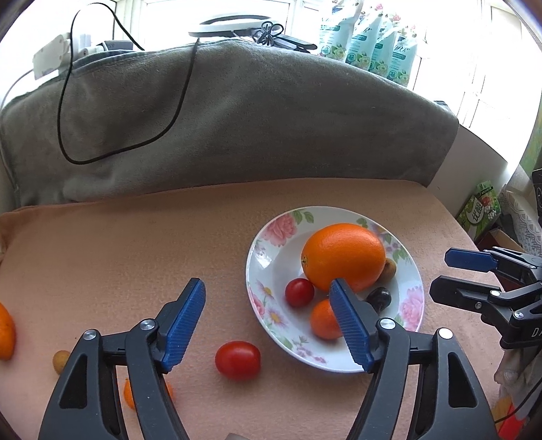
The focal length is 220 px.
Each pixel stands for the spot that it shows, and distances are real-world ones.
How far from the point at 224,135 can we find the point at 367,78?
20.0 centimetres

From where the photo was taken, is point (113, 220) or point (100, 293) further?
point (113, 220)

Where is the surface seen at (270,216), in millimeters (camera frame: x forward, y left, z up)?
(262, 1, 4)

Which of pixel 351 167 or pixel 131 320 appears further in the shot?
pixel 351 167

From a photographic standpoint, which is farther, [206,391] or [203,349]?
[203,349]

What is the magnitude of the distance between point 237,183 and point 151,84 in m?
0.165

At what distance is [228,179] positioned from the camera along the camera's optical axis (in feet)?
0.862

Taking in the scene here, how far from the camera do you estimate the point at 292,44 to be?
0.218 meters

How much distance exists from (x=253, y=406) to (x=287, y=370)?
40 millimetres

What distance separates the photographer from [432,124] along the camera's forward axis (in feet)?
0.926

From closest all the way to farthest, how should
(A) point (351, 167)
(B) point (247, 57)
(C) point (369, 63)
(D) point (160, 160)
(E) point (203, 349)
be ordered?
(E) point (203, 349), (B) point (247, 57), (D) point (160, 160), (A) point (351, 167), (C) point (369, 63)

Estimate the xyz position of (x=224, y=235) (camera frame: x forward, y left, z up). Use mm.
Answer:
(234, 52, -17)

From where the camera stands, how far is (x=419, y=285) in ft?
0.573

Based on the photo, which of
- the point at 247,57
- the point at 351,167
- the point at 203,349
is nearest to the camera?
the point at 203,349

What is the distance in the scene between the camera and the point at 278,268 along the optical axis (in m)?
0.196

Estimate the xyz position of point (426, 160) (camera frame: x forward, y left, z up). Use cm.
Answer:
(34.2, -31.5, 12.2)

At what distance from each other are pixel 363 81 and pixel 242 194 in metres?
0.221

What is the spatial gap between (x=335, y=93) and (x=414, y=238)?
0.231 m

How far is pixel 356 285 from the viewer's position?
0.163 metres

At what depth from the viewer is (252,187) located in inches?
11.14

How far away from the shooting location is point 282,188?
0.291 m

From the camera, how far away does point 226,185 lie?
0.275m

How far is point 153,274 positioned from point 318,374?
17.4 centimetres
